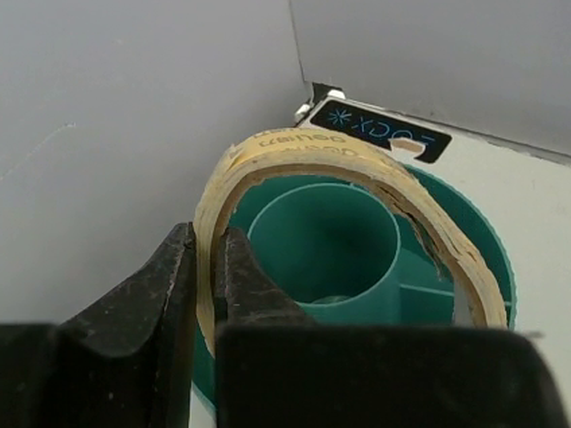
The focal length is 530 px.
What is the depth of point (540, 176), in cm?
35.4
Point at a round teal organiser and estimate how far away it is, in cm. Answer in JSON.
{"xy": [349, 259], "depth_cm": 25.6}
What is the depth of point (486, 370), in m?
0.03
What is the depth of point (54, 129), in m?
0.32
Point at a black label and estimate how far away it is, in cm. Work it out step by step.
Position in the image: (369, 127)
Edges: (319, 109), (441, 150)
Apparent span = √((441 - 319)² + (150 - 109)²) = 129 px
Real span ≈ 10.8 cm
Distance from the camera = focal length · real span / apparent span = 530 · 10.8 / 129 = 44.4 cm
